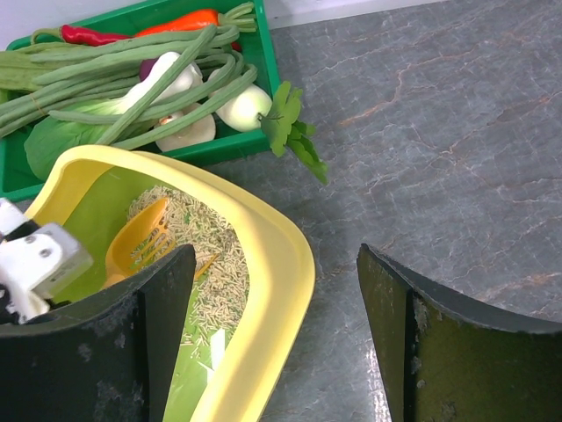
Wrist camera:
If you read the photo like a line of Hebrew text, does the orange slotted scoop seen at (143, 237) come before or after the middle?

after

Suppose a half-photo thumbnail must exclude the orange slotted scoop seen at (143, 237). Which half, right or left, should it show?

right

